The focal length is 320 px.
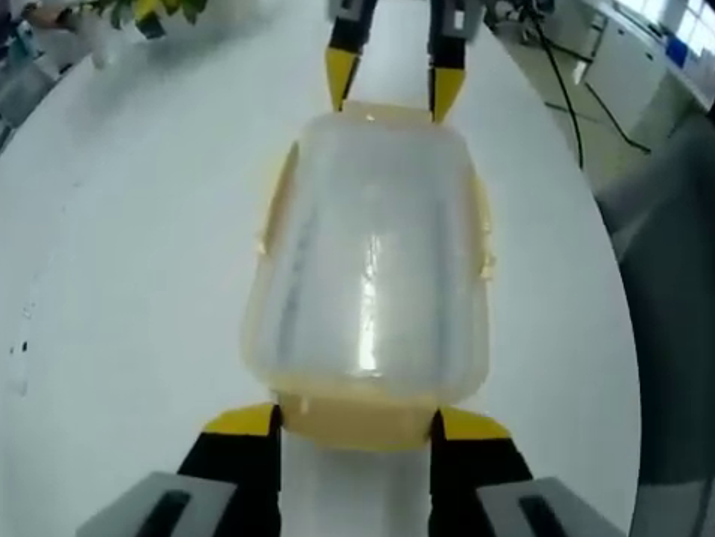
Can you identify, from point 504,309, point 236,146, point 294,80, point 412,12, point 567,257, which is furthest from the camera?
point 412,12

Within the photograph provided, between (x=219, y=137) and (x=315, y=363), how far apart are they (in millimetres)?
251

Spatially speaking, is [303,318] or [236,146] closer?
[303,318]

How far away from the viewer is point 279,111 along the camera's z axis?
0.998 feet

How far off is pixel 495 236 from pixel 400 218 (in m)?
0.08

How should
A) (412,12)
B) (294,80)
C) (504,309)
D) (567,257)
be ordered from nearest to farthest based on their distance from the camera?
1. (504,309)
2. (567,257)
3. (294,80)
4. (412,12)

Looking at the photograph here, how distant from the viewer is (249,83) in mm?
336

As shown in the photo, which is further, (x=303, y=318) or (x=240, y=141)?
(x=240, y=141)

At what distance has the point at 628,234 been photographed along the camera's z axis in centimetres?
24.1

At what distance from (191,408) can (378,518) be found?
139 millimetres

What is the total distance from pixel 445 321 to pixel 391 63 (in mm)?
348

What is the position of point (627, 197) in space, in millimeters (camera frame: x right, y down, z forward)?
(279, -71, 232)

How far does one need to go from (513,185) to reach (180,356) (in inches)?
12.24

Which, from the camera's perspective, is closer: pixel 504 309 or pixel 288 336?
pixel 288 336

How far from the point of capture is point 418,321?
190 mm

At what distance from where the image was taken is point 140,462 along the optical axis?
15.3cm

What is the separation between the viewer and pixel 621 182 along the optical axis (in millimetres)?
236

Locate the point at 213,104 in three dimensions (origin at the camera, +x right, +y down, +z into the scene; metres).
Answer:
(-0.175, -0.198, 0.318)

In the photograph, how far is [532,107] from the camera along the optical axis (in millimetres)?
332

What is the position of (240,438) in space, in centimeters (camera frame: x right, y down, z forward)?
(-3.6, 5.2, 8.2)

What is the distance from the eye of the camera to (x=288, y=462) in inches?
6.44

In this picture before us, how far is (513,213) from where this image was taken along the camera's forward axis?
0.25 metres

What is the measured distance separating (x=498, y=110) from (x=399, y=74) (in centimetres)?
13.2
